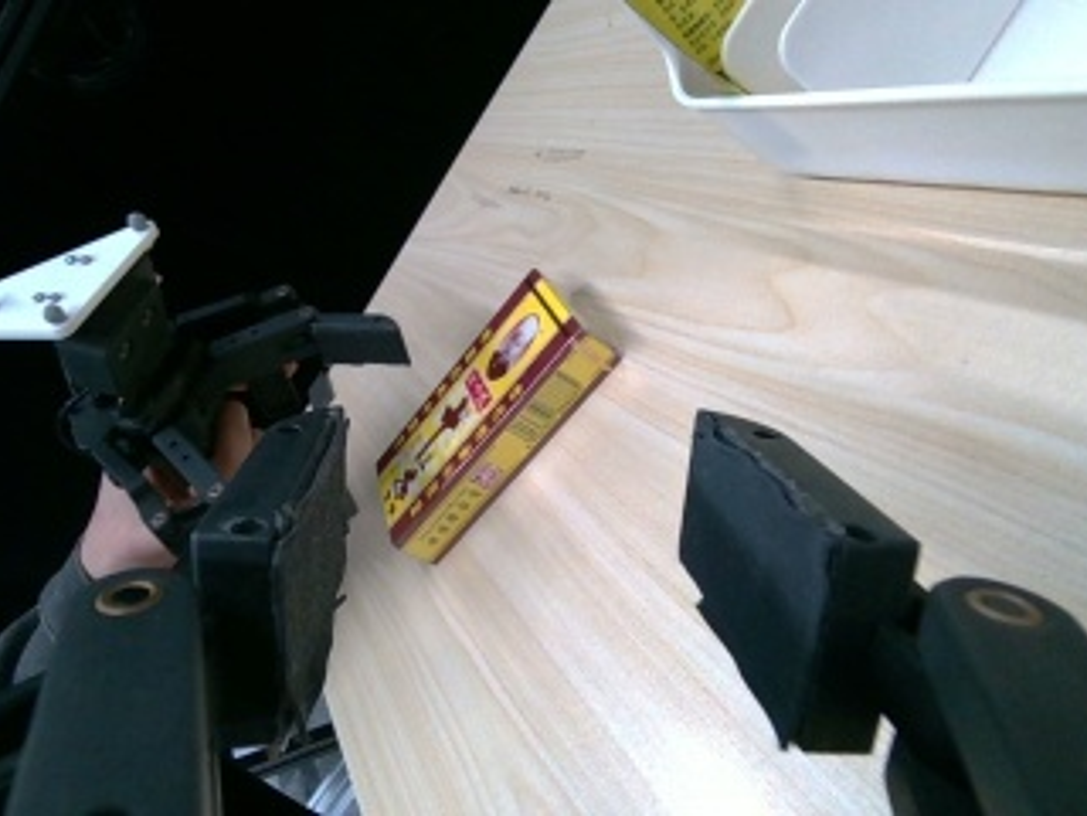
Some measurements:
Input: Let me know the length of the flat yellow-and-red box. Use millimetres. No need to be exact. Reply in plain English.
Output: 119 mm end to end.
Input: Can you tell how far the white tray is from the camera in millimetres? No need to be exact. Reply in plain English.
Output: 172 mm.
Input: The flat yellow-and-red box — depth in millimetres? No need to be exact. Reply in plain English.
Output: 290 mm, roughly.
